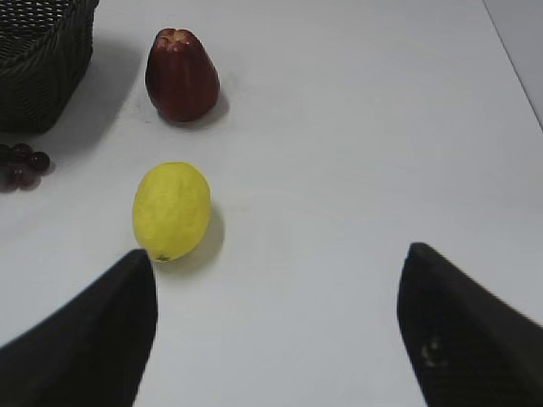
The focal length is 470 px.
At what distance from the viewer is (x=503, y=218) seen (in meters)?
0.402

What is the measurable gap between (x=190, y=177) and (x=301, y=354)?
15.1 cm

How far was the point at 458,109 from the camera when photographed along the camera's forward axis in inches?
18.96

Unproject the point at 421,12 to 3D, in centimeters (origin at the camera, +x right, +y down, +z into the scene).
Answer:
(18.9, -24.2, 58.4)

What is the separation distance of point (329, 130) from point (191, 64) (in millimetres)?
145

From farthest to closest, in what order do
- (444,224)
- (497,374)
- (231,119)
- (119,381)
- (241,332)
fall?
(231,119) → (444,224) → (241,332) → (119,381) → (497,374)

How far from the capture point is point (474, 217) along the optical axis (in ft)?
1.320

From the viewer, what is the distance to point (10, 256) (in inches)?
14.83

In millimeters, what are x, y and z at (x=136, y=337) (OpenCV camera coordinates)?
(-30, 30, 108)

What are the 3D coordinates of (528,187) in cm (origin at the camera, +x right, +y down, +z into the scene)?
(23.3, -1.4, 42.2)

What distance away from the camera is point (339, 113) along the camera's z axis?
47.5 cm

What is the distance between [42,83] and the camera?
1.319 feet

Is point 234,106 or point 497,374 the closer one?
point 497,374

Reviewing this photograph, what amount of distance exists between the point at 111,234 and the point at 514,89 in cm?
43.6

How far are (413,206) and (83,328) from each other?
0.359 meters

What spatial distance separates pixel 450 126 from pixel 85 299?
0.441 meters

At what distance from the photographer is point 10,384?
0.227 ft

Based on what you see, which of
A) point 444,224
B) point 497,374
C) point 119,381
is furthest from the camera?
point 444,224

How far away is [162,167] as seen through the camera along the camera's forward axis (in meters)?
0.357

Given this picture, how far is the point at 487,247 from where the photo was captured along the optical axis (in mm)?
385

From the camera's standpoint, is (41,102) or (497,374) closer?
(497,374)

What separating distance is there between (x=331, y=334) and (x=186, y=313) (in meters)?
0.106

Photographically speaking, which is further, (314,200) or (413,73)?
(413,73)
